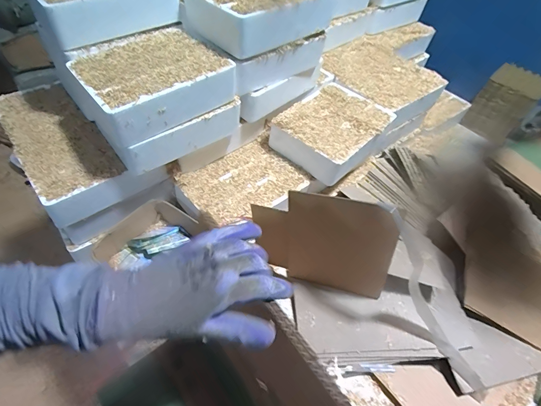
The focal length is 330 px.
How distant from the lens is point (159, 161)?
0.579 m

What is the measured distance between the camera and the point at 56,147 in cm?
58.6

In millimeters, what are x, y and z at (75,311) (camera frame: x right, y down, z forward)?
(-160, 89, 250)

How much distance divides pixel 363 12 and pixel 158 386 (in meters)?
1.031

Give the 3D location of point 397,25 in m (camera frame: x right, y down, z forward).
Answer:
(0.390, -0.553, 1.063)

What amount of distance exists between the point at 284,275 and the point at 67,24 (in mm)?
654

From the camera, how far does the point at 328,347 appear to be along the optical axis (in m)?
0.637

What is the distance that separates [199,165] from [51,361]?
113.6 centimetres

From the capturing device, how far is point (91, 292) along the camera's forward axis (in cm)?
25.6

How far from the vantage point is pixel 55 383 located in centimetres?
117.4

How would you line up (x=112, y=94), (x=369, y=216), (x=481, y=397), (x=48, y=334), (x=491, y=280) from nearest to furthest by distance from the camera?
(x=48, y=334) → (x=112, y=94) → (x=369, y=216) → (x=481, y=397) → (x=491, y=280)

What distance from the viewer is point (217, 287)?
263 mm

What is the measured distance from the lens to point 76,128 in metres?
0.622

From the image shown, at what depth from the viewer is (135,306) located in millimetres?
258

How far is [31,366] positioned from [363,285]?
4.408 feet

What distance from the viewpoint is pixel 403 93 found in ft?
2.778

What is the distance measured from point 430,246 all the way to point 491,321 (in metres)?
0.171

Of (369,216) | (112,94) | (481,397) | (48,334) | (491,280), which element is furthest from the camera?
(491,280)

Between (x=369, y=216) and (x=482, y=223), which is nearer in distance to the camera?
(x=369, y=216)

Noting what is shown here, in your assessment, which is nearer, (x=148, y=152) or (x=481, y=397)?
(x=148, y=152)

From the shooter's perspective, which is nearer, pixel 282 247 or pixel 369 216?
pixel 369 216

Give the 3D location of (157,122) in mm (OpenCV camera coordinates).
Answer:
(-189, -133, 524)

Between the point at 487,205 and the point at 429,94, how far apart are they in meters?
0.306
